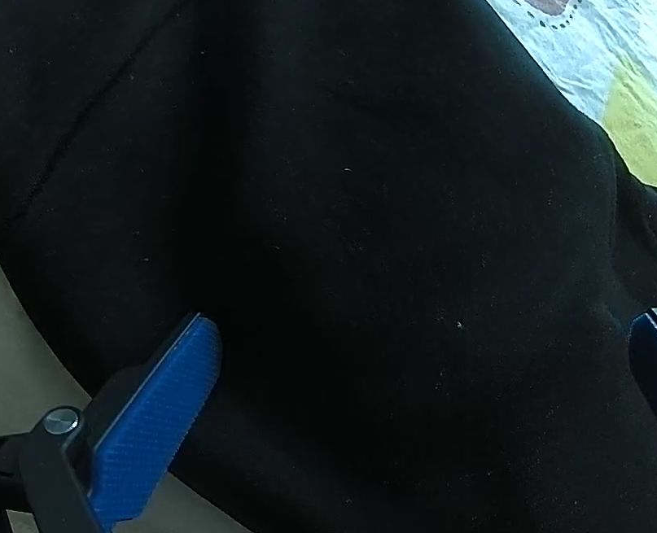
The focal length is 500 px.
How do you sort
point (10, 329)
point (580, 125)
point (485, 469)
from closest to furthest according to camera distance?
point (10, 329) < point (485, 469) < point (580, 125)

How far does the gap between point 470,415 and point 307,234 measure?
6.4 cm

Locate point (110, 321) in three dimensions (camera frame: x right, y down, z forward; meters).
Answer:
(-0.047, 0.013, 0.099)

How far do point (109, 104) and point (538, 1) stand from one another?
0.260 metres

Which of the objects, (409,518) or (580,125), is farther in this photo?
(580,125)

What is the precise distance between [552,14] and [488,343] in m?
0.234

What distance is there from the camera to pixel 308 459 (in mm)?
115

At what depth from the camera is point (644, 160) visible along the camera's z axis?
0.906 ft

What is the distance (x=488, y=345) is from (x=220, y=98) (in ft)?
0.307

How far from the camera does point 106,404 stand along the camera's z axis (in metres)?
0.080

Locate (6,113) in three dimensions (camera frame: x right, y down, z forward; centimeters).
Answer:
(-7.0, -2.7, 8.7)

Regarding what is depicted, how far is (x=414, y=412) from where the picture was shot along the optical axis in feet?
0.395

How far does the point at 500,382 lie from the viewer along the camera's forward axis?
130 millimetres

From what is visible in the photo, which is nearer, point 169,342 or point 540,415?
point 169,342

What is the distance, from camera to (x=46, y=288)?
0.307 feet

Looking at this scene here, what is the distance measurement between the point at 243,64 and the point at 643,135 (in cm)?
29.2

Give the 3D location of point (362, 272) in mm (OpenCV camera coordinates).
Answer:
(8, 1, 118)

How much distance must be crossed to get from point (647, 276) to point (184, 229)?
0.211 m

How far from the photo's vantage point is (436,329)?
0.123 m

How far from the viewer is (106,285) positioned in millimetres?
100

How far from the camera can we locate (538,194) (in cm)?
14.4

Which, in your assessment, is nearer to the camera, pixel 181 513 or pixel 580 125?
pixel 181 513

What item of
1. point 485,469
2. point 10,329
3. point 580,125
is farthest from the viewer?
point 580,125
